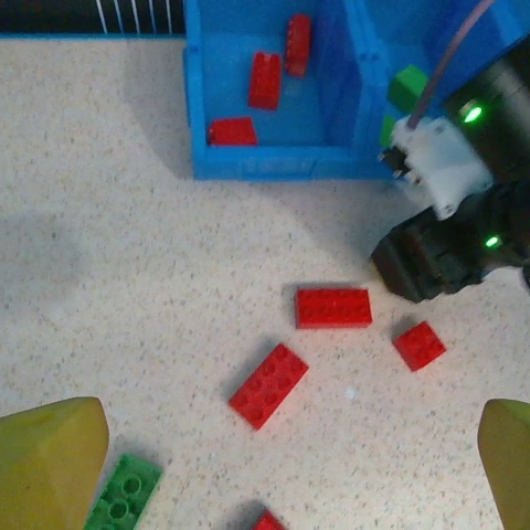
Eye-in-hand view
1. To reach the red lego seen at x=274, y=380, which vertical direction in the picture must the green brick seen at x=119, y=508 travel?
up
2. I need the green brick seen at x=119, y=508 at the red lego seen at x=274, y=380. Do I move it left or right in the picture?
right
